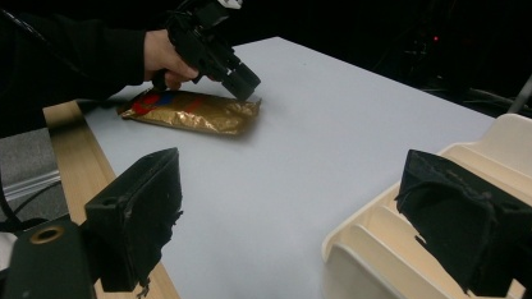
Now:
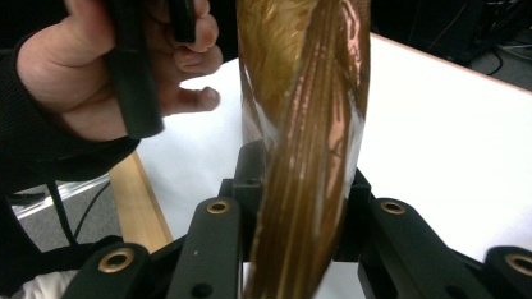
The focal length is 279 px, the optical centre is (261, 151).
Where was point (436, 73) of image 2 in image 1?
[360, 76]
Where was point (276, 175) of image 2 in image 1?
moved
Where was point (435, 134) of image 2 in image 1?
[357, 114]
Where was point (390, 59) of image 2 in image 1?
[325, 65]
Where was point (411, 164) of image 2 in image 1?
[338, 132]
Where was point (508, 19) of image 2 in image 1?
[420, 67]
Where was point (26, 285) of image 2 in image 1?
out of view
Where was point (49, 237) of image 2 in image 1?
out of view
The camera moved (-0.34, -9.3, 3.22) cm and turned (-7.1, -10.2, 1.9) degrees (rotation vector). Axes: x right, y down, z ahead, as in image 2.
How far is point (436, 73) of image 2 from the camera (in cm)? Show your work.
Same point in image 1: (360, 76)
Lens distortion: small
Corrected for the turn = (360, 76) rotated by (7.1, 10.2, -1.9) degrees = (423, 24)
Disparity in y = 24 - 73 = -49 px
Pixels from centre = 24 - 151 = -127 px
Depth = (focal length · move down - pixels from centre · move ahead) / disparity = (279 · (-9.3) - (-127) · 3.22) / (-49) = (-2594.7 - (-408.94)) / (-49) = -2185.76 / (-49) = 44.6 cm
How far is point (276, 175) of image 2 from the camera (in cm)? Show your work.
Same point in image 1: it moved, so can't triangulate
Depth ≈ 6.5 cm
